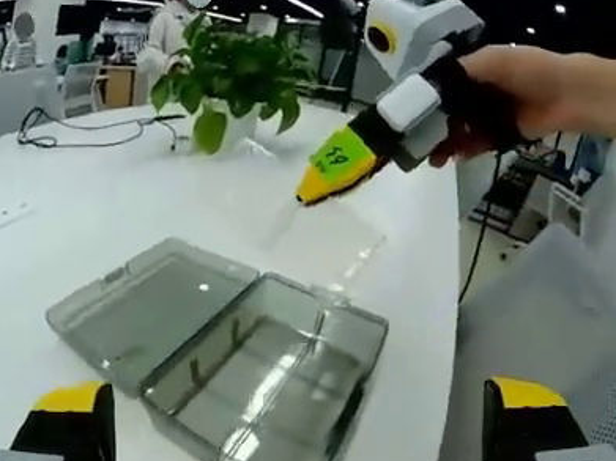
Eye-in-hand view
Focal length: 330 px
Operator: Which one's further back, point (21, 189) or point (263, 148)?
A: point (21, 189)
B: point (263, 148)
Robot: B
Operator: For this image, determine the depth of the box @ (259, 376).
A: 0.381 m
B: 0.151 m
C: 0.095 m
D: 0.240 m
Robot: D
Operator: From this vantage point, how far off is point (348, 36)?
A: 3.175 m
B: 0.698 m
C: 1.916 m
D: 1.156 m
Robot: C
Operator: am i right that point (89, 409) is further from camera than the pale divider @ (326, 235)
A: No
B: Yes
Robot: A
Operator: ok so point (181, 332) and point (25, 189), which one is further away from the camera in this shot
A: point (181, 332)
B: point (25, 189)
Robot: B
Operator: Need depth of point (139, 181) from the camera.
A: 4.379 m
B: 0.514 m
C: 1.049 m
D: 2.144 m
Robot: B
